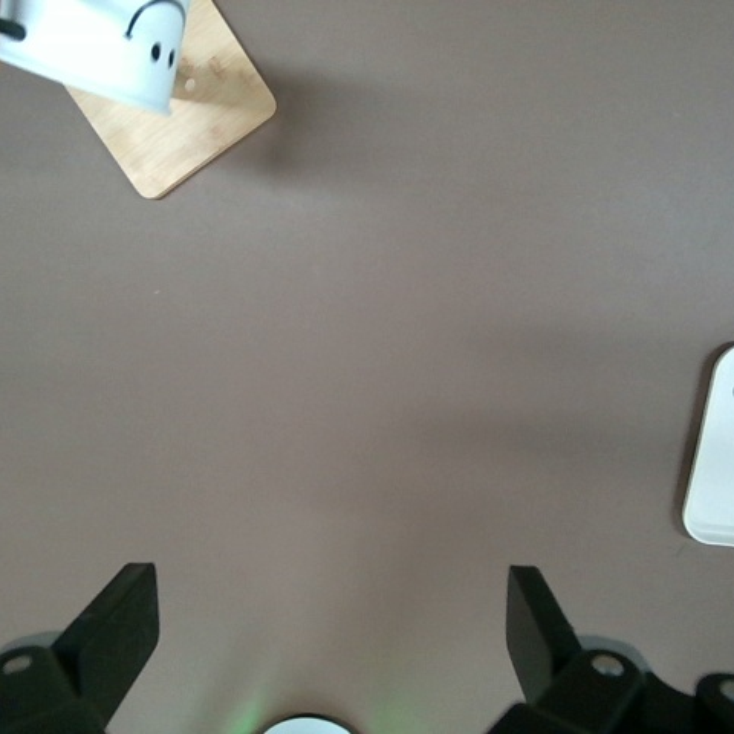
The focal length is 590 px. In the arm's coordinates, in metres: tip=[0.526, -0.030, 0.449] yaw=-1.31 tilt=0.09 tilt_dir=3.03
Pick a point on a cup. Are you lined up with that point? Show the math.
Cup: pixel (115, 49)
Where the gripper would land: (375, 356)
Error right in the picture ≈ -0.127 m
Error up in the picture ≈ 0.208 m
Picture right, in the arm's axes = (cos(yaw), sin(yaw)) = (cos(-1.31), sin(-1.31)) = (0.258, -0.966)
Picture up, in the arm's axes = (-sin(yaw), cos(yaw)) = (0.966, 0.258)
Move = error right * picture right + error up * picture up = -0.127 * (0.258, -0.966) + 0.208 * (0.966, 0.258) = (0.168, 0.176) m
New position = tip + move = (0.526, -0.030) + (0.168, 0.176) = (0.694, 0.146) m
Distance to move = sqrt(0.168^2 + 0.176^2) = 0.243 m
Lined up (within 0.02 m)? 0.243 >= 0.02, so no
